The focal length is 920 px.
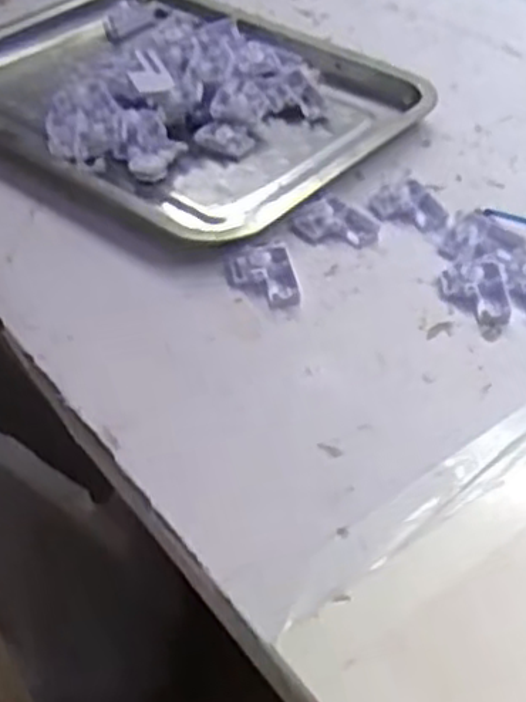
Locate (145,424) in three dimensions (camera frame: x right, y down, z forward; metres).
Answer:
(-0.060, 0.038, 0.481)

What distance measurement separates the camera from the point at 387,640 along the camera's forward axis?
38.4 centimetres

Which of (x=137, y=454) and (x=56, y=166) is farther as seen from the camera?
(x=56, y=166)

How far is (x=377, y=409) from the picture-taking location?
18.87 inches

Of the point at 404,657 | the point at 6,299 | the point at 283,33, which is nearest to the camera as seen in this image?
the point at 404,657

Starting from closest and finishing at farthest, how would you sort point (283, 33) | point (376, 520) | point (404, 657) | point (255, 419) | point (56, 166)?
point (404, 657)
point (376, 520)
point (255, 419)
point (56, 166)
point (283, 33)

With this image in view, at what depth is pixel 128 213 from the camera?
0.60m

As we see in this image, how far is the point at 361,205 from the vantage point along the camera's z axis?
1.968 feet

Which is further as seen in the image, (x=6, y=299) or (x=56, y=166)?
(x=56, y=166)

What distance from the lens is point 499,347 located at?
51.4cm

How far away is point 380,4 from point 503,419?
1.645 ft

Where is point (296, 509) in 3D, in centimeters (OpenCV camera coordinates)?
(1.6, 7.4, 43.2)

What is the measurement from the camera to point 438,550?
1.360 feet

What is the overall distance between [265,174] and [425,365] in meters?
0.21

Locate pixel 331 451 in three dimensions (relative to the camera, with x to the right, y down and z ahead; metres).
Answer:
(0.035, 0.050, 0.460)

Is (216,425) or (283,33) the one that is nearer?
(216,425)

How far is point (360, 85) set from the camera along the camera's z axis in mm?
711

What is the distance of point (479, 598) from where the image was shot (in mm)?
396

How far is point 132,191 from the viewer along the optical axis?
2.037ft

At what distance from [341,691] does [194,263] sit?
0.936 feet

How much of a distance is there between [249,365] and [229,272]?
7.6 cm

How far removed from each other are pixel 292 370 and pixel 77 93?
0.32 metres

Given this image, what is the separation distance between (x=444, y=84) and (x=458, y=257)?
0.757 feet
